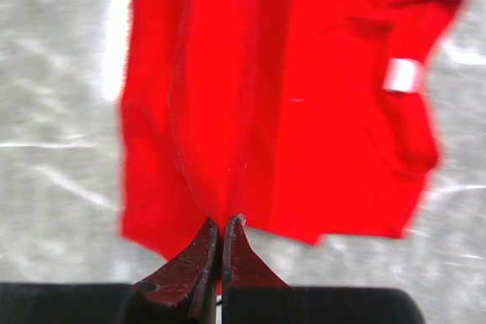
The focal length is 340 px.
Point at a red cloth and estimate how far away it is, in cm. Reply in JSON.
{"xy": [257, 112], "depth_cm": 26.1}
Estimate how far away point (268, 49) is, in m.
0.260
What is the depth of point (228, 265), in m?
0.091
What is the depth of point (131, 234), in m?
0.264
